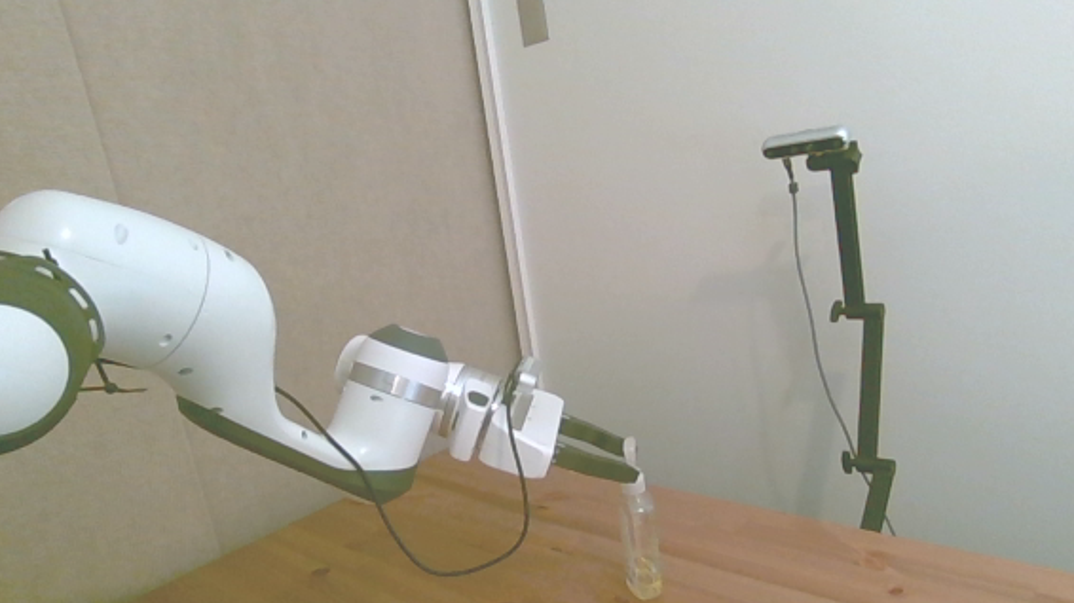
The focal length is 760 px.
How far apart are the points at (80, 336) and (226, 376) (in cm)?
13.2
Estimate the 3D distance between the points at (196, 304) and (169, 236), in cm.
5.2
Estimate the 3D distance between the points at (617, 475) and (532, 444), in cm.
11.7
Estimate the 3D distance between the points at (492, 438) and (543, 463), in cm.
5.9
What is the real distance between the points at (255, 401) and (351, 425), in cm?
13.2
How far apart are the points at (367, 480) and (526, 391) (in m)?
0.27
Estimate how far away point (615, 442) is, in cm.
90.5
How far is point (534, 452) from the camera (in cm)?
77.1
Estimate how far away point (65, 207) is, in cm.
48.8
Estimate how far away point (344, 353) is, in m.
0.82
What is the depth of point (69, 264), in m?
0.48
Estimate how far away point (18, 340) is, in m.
0.40
